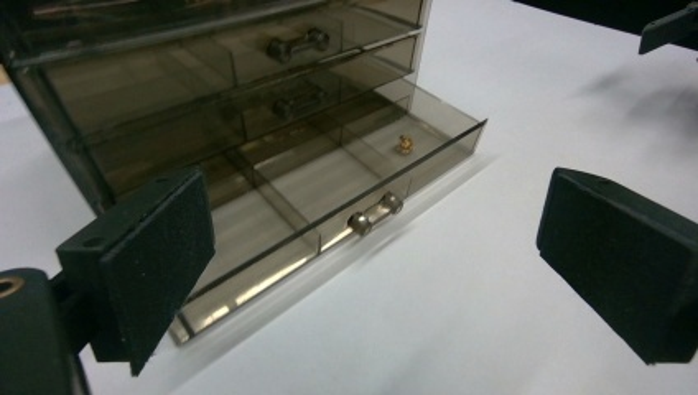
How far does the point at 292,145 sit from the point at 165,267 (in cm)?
19.9

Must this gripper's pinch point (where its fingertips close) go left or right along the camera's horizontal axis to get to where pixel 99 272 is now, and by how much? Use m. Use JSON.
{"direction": "left", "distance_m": 0.049}

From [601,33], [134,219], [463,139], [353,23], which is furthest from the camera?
[601,33]

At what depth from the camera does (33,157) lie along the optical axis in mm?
250

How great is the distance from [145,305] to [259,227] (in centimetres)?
14.3

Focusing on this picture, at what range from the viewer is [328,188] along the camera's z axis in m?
0.24

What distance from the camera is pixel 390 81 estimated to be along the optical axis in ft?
0.88

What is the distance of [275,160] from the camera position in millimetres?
252

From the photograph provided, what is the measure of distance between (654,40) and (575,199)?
35.0 cm

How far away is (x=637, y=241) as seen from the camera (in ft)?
0.22

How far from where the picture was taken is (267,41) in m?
0.18

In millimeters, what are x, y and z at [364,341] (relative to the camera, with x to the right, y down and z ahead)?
(7, 67, 165)

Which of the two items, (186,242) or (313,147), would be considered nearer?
(186,242)

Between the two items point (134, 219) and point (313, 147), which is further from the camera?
point (313, 147)

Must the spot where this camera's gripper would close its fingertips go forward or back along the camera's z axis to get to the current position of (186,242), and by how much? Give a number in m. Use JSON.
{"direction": "back", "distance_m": 0.032}

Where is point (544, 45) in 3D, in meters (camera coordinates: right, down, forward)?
(0.243, -0.190, 0.442)

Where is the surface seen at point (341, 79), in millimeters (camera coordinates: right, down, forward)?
(-5, -76, 229)

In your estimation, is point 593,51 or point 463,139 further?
point 593,51

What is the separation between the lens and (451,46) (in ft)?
1.40

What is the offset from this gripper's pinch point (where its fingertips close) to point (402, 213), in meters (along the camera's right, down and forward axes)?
(0.024, 0.008, 0.114)

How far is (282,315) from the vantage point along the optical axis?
0.17 metres

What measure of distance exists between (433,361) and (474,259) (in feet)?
0.22

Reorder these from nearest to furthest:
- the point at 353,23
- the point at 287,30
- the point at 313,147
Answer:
1. the point at 287,30
2. the point at 353,23
3. the point at 313,147

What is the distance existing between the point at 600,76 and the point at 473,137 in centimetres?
24.6

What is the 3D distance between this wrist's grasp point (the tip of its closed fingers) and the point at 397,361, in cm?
8.7

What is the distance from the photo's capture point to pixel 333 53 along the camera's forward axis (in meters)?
0.21

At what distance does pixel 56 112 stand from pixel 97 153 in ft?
0.07
